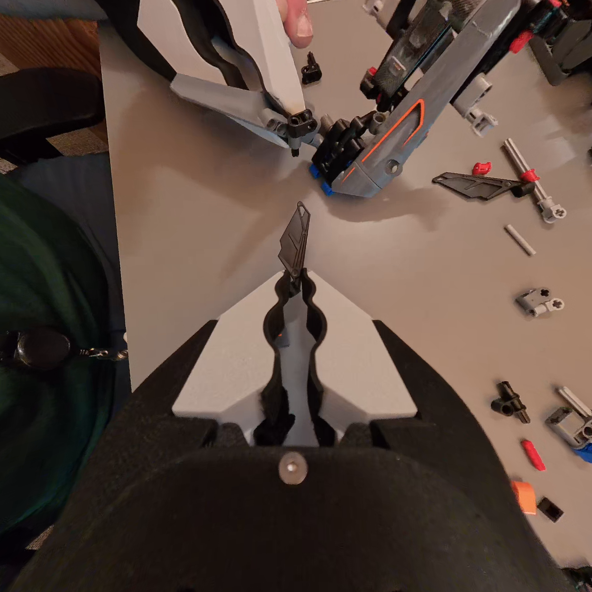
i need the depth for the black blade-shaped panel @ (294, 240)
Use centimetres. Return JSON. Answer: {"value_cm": 15.3}
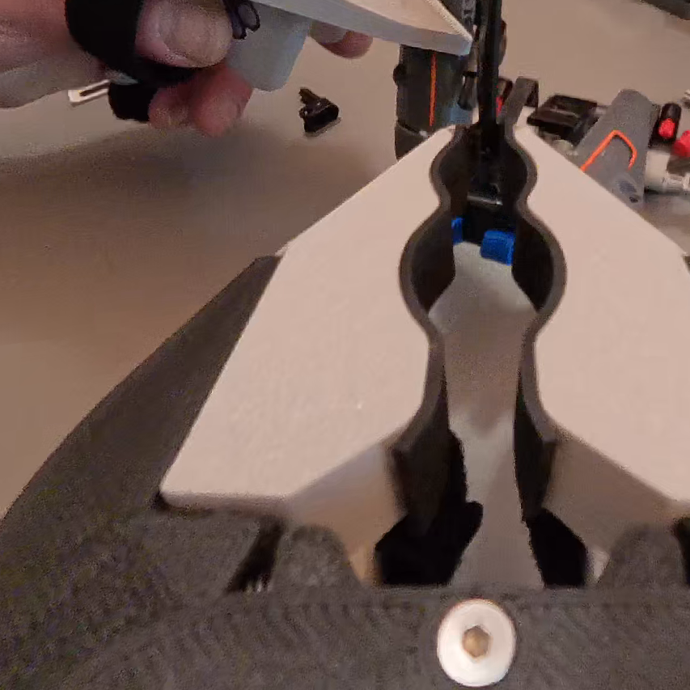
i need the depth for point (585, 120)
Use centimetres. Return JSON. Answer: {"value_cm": 19.0}
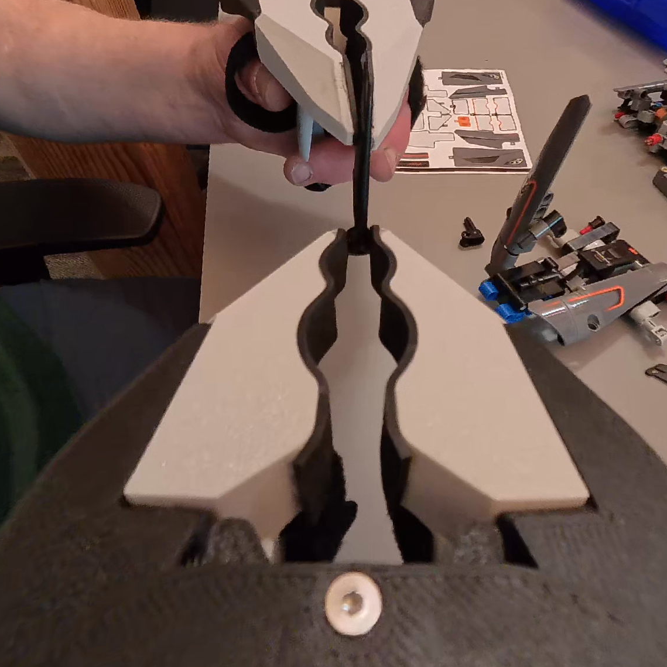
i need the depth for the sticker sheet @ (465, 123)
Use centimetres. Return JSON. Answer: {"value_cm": 38.0}
